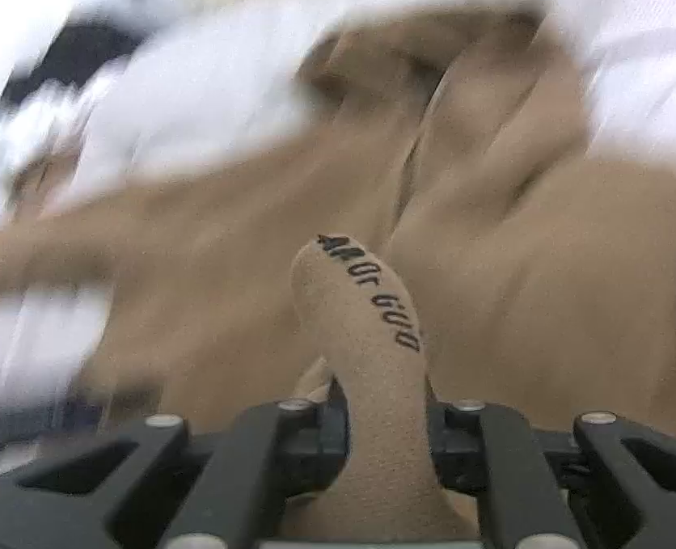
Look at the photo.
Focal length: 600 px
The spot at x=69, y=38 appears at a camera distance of 1233 millimeters.
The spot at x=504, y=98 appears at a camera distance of 583 millimeters.
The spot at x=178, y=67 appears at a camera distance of 986 millimeters.
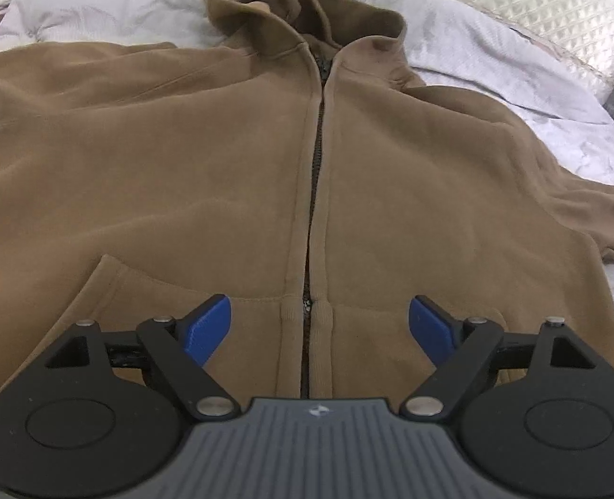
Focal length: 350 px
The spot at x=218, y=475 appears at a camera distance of 47 millimeters.
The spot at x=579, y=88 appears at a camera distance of 684 millimeters.
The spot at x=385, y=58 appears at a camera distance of 450 millimeters.
